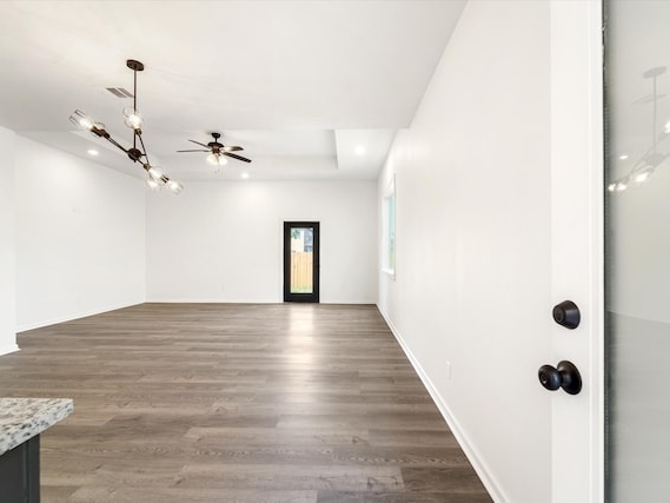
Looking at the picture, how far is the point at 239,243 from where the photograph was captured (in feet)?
25.3

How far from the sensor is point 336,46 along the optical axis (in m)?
2.33

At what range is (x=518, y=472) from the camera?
133 centimetres

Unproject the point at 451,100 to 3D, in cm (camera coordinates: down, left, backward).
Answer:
(-106, -82, -219)

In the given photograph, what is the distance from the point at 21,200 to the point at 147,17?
472 cm

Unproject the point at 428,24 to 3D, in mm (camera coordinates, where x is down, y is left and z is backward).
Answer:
(-1527, -628, -2089)

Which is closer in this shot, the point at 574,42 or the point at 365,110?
the point at 574,42

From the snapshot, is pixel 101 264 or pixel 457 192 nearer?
pixel 457 192

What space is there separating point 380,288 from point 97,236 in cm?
590

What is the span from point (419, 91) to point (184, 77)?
2131 millimetres

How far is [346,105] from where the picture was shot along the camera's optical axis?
323 centimetres

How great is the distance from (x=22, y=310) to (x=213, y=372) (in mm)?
4001

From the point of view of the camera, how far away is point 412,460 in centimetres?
185

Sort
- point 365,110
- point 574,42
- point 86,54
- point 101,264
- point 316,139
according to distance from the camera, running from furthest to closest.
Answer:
point 101,264 > point 316,139 > point 365,110 > point 86,54 > point 574,42

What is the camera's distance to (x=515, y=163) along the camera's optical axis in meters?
1.34

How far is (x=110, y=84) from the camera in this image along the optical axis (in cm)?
292

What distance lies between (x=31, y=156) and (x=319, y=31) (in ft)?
18.2

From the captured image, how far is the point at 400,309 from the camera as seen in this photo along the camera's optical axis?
4226mm

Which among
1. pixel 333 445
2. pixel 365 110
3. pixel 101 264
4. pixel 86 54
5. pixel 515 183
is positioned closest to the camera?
pixel 515 183

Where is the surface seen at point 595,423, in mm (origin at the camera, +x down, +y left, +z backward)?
(348, -527, -622)

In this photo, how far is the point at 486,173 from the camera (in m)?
1.60

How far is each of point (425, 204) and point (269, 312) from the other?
14.9 ft
